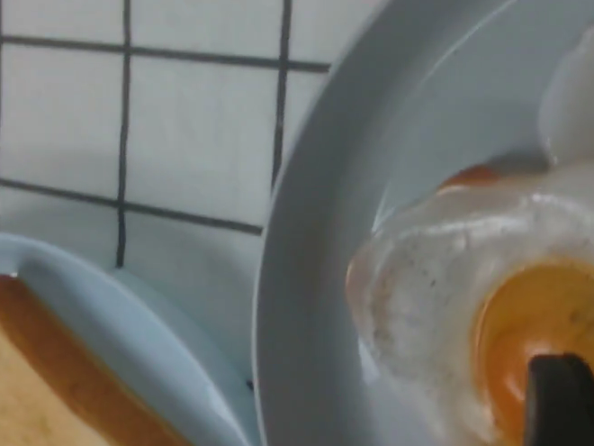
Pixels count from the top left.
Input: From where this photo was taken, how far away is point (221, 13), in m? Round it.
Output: 0.21
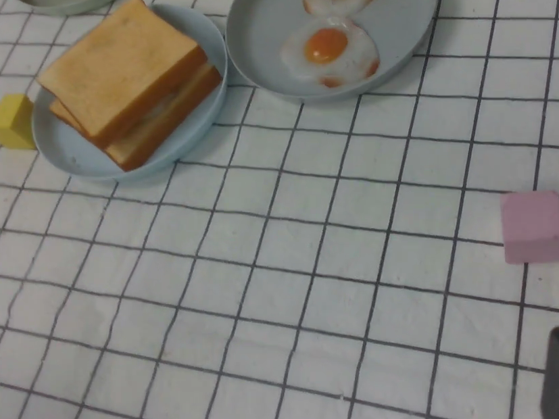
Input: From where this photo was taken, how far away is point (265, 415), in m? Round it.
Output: 0.40
